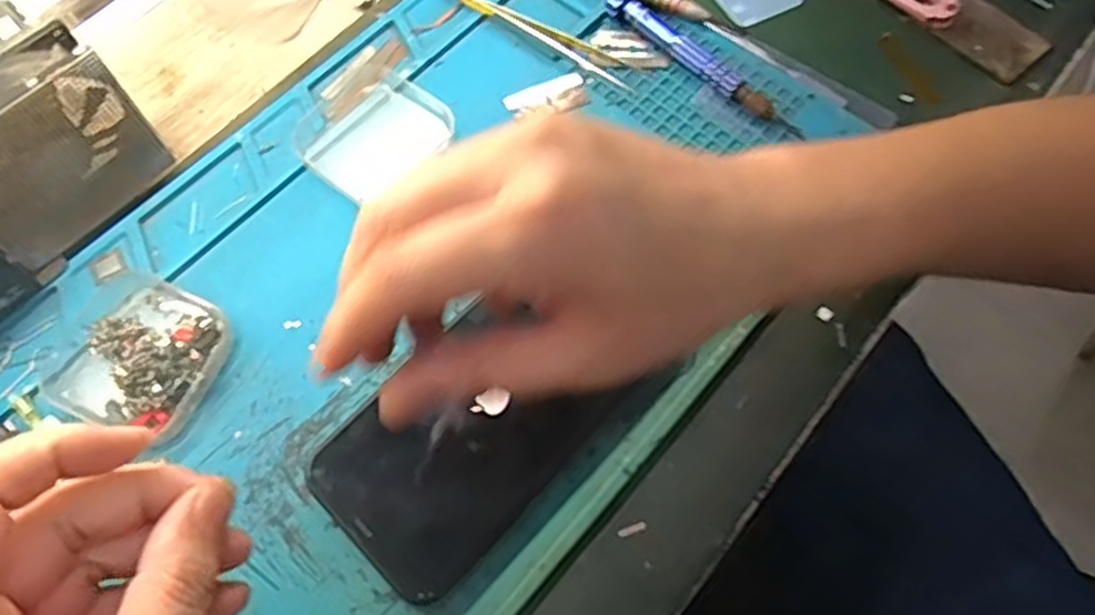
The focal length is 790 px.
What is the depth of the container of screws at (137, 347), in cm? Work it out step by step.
Edge pixels: (172, 285), (93, 423)
Actual size ≈ 6.7 cm
Size in the image = sqrt((172 - 93)^2 + (423 - 285)^2) = 159 px
Depth = focal length * actual size / size in the image = 790 * 6.7 / 159 = 33.3 cm
